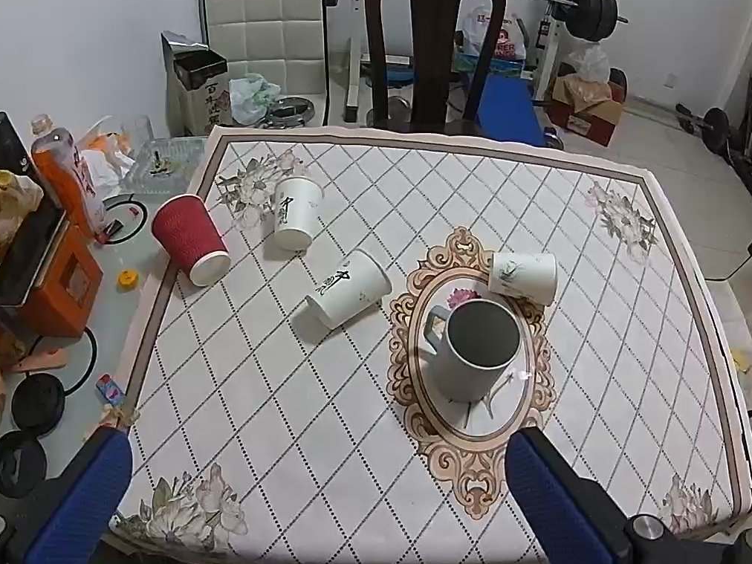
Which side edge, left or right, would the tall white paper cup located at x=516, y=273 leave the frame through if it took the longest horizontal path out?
Left

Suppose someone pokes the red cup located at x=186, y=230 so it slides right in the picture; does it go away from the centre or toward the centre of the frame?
Toward the centre

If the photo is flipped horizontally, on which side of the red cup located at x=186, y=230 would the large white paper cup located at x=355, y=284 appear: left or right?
Left

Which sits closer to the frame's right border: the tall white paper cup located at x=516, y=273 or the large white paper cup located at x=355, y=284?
The tall white paper cup

